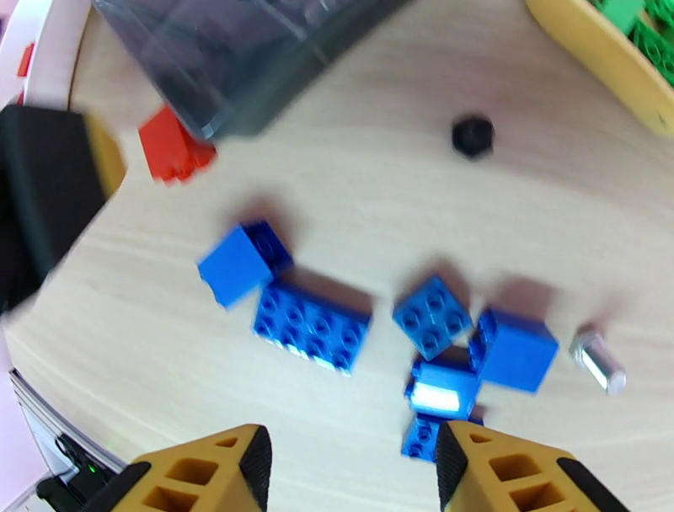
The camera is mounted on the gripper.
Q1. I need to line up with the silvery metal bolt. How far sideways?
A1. 0.138 m right

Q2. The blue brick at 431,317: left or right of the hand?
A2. right

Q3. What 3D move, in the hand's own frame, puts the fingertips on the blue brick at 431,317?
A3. 0.041 m right / 0.021 m down / 0.089 m forward

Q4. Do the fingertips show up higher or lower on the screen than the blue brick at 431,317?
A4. lower

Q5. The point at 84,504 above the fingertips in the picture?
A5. no

